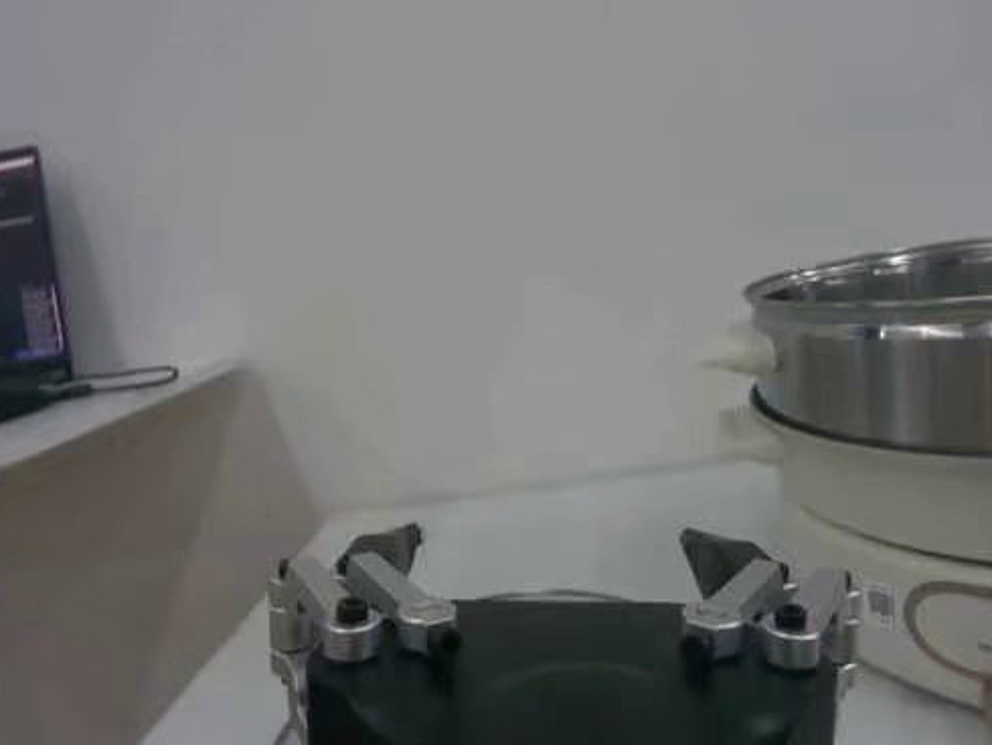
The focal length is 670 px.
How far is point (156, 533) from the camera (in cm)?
82.7
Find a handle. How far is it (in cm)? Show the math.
Location: (741, 353)
Opposite edges: (718, 342), (775, 355)
Size in the image = √((775 − 718)² + (355 − 342)²) = 58 px
Actual size ≈ 3.6 cm
Distance = focal length × actual size ÷ size in the image = 670 × 3.6 ÷ 58 = 41.6 cm
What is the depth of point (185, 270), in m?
0.761
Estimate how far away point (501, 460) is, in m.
0.767
